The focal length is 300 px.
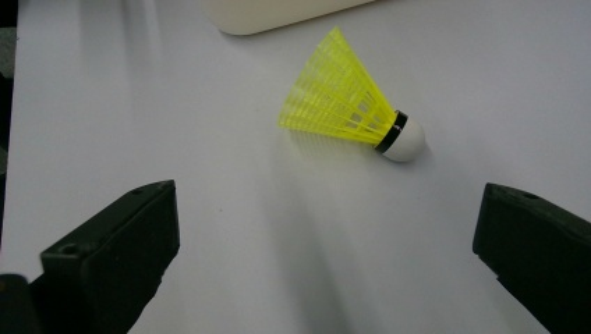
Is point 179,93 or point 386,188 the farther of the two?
point 179,93

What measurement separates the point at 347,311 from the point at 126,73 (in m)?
0.23

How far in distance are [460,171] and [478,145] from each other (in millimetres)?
23

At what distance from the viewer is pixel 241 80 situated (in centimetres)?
22.4

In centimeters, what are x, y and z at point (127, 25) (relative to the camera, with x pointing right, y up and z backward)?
(-14.4, 12.1, -25.8)

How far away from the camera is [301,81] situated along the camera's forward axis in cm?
15.8

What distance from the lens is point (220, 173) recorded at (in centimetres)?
19.3

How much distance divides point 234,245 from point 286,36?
0.17 m

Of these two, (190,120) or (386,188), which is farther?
(190,120)

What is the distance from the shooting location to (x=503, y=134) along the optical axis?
0.627ft

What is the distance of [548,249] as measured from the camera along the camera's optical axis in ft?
0.22

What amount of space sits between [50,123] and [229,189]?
5.88 inches

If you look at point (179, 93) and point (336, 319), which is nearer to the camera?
point (336, 319)

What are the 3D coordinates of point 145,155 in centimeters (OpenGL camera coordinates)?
(-10.0, 0.8, -20.3)

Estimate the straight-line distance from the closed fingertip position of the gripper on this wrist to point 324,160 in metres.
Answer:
0.08

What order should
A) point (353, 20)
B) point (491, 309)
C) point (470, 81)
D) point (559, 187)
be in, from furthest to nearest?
1. point (353, 20)
2. point (470, 81)
3. point (559, 187)
4. point (491, 309)

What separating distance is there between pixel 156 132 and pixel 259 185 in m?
0.09

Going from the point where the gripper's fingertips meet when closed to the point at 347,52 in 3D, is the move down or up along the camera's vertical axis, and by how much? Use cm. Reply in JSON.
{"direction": "up", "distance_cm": 6.8}

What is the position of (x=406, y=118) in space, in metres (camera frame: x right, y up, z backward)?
(0.064, 0.027, -0.173)

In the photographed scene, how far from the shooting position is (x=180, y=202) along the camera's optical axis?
0.19 meters

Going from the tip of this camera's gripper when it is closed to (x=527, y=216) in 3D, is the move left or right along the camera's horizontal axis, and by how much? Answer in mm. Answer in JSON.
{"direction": "right", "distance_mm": 47}

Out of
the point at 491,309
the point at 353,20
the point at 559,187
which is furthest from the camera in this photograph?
the point at 353,20

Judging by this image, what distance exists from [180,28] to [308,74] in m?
0.16

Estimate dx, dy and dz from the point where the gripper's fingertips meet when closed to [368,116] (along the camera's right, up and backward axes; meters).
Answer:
(0.032, 0.035, -0.055)

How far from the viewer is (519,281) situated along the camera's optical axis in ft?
0.25

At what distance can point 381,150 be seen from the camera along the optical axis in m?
0.18

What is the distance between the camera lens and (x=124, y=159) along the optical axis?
0.20m
